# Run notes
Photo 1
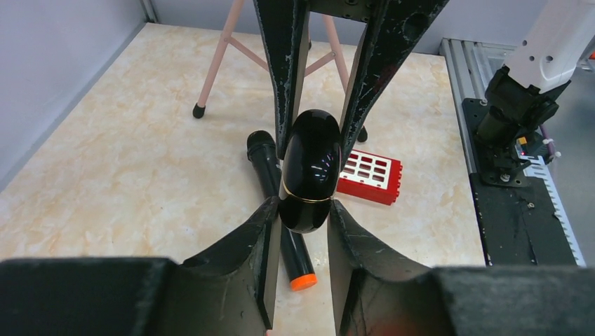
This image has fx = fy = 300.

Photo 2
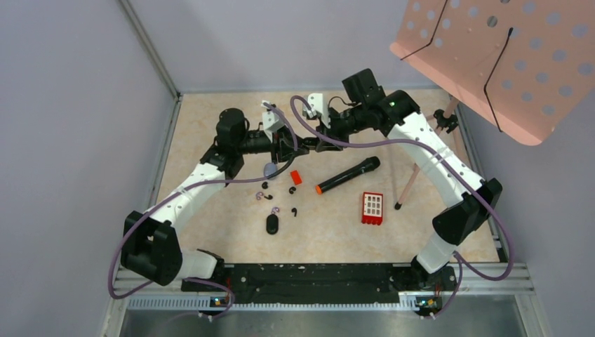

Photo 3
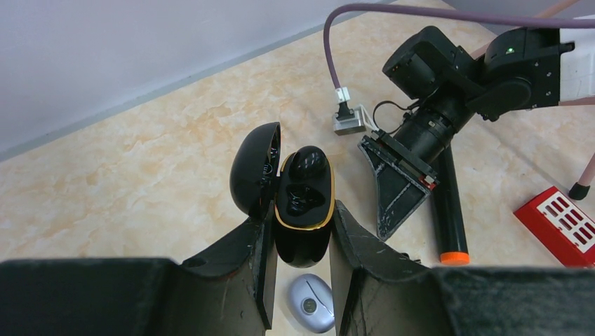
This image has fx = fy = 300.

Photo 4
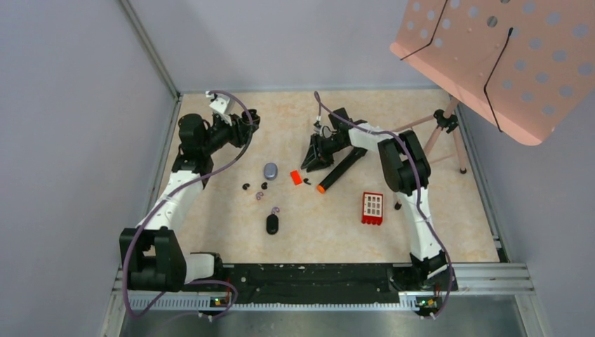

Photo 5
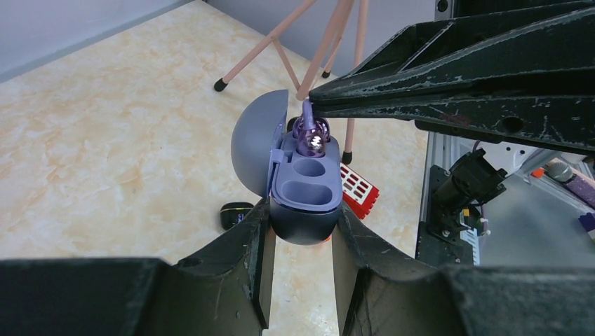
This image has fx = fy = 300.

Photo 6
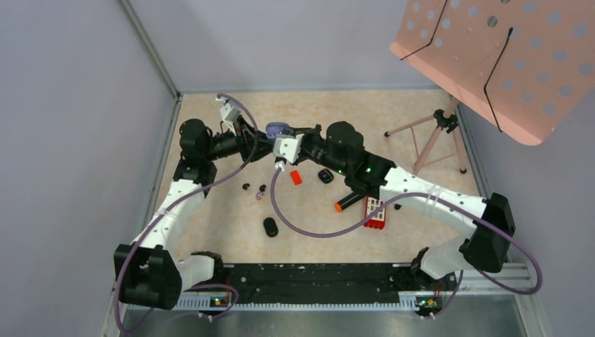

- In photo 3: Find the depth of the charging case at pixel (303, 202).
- 11.1 cm
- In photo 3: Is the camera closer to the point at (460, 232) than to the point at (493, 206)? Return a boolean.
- true
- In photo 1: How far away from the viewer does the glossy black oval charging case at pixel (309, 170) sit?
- 11.4 cm
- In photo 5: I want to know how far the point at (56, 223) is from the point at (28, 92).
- 23.6 cm
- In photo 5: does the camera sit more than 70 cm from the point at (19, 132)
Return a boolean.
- false
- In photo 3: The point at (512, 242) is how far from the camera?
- 41.7 cm
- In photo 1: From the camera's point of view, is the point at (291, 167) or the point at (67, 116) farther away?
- the point at (67, 116)
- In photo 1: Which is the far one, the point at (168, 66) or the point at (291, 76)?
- the point at (168, 66)
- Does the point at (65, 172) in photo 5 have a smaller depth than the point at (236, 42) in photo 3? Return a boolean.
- true
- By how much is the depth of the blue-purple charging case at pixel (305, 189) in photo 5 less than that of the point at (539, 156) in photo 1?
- 39.8 cm
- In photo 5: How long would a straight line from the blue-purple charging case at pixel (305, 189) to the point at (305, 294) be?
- 34.6 cm
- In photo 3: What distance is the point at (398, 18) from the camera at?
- 68.7 cm
